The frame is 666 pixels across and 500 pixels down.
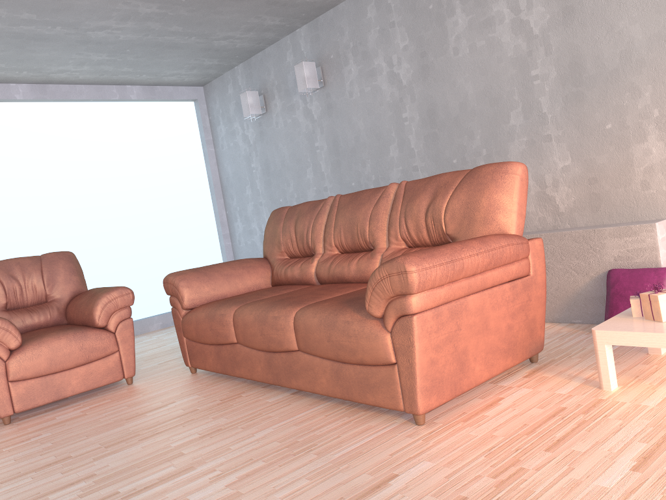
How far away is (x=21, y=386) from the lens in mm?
3243

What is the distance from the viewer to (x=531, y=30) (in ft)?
11.1

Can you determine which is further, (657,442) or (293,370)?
(293,370)

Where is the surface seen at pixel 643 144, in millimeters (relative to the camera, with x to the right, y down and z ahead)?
(1633, -552, 3032)

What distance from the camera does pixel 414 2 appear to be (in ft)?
13.1

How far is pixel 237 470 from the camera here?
2.07m

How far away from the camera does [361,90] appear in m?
4.52

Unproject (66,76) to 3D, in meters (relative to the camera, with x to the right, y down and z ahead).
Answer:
(-2.40, -1.56, 5.18)

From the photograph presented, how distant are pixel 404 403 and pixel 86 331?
220cm

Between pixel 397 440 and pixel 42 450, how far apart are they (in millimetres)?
1687

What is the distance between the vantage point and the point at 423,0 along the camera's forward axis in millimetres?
3936

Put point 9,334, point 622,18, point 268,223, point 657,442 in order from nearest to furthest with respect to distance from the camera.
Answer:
point 657,442, point 622,18, point 9,334, point 268,223

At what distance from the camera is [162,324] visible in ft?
19.3

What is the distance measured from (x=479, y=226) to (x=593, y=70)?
127 cm

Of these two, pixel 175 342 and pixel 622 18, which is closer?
pixel 622 18

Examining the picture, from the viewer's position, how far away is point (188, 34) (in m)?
4.64

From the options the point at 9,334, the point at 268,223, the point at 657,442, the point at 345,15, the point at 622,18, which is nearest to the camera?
the point at 657,442

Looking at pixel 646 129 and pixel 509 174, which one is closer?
pixel 509 174

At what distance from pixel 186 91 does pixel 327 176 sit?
7.27 ft

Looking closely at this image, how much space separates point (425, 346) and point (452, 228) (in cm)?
81

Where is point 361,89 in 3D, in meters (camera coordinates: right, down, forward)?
(0.23, -1.25, 4.51)

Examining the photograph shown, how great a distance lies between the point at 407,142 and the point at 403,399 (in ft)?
8.13

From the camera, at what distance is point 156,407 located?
3.04 m
